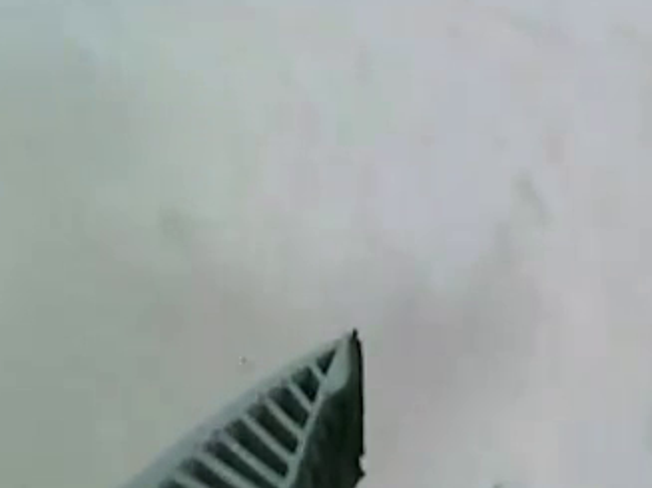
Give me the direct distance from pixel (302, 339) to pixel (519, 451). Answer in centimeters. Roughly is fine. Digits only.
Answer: 5
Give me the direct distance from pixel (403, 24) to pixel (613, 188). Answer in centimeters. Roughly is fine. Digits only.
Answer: 6
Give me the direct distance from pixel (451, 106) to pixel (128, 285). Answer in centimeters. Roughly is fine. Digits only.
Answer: 8
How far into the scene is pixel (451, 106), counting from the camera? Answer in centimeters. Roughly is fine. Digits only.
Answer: 19
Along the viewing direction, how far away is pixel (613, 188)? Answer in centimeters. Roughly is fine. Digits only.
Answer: 18
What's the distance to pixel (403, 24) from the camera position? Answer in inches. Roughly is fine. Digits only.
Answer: 8
